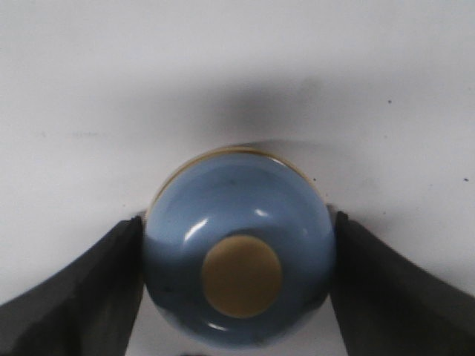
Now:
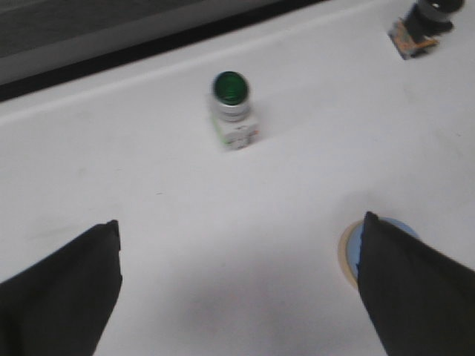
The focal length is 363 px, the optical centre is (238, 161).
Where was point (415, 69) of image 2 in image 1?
out of view
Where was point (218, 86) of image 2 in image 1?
out of view
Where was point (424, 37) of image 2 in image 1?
out of view
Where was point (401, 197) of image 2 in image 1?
out of view
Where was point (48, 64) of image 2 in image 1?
out of view
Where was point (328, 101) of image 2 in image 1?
out of view
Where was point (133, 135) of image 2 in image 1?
[433, 25]
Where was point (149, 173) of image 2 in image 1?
[451, 129]
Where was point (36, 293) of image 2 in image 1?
on the gripper
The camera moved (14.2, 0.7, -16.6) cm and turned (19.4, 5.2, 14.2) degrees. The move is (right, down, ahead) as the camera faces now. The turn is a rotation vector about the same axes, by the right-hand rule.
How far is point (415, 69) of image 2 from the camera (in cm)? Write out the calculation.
Match in image 1: out of view, so can't triangulate
Estimated depth ≈ 35.3 cm
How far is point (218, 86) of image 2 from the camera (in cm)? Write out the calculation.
Match in image 1: out of view, so can't triangulate
Estimated depth ≈ 24.8 cm
